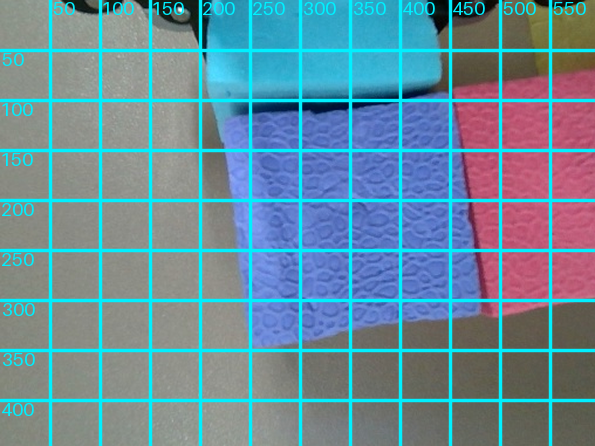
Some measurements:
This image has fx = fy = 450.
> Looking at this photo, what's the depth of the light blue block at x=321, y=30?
~11.1 cm
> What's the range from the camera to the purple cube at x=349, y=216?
~11.1 cm
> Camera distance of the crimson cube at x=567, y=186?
~11.2 cm
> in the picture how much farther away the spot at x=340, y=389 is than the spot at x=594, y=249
~6.0 cm
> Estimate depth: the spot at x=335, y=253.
~11.0 cm
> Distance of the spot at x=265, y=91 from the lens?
~11.1 cm
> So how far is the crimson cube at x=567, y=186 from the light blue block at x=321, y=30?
~7.1 cm
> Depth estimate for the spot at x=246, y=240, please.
~11.1 cm
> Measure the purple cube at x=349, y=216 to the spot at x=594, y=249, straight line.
~6.0 cm
